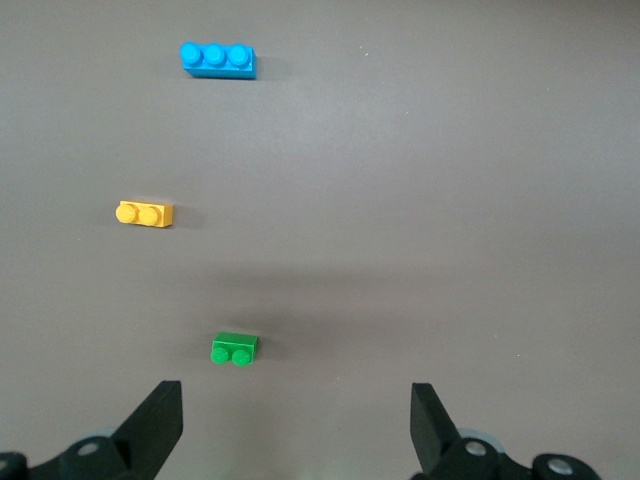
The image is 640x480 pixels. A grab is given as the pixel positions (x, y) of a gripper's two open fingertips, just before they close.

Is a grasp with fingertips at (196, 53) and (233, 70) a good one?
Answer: No

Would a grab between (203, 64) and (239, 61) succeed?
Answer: No

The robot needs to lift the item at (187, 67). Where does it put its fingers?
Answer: [[221, 43], [221, 81]]

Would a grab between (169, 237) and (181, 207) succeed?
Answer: No

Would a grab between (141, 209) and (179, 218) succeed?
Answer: No

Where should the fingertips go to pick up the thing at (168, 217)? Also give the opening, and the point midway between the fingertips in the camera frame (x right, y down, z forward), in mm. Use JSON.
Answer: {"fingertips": [[146, 228], [148, 195]], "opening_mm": 49, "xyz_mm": [-259, -47, 570]}

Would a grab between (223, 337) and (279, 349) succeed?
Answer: No

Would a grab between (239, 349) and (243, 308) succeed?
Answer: No

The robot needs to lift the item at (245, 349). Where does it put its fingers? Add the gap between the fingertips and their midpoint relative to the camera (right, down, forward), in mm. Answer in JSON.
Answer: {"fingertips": [[210, 342], [260, 350]], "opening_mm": 80, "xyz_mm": [-137, 160, 607]}

